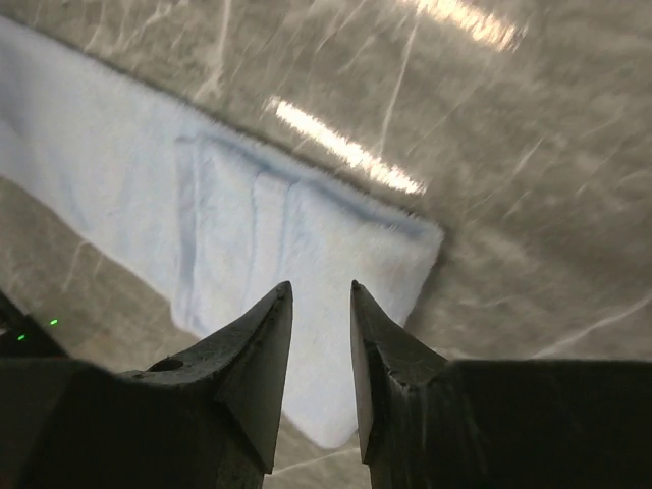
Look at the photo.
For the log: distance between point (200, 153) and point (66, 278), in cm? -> 30.1 centimeters.
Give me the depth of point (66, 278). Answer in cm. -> 44.2 centimeters.
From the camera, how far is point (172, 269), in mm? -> 315 millimeters.
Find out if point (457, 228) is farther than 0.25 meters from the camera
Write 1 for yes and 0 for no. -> 0
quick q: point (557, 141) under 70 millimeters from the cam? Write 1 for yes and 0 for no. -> 0
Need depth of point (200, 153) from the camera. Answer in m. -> 0.253 meters.
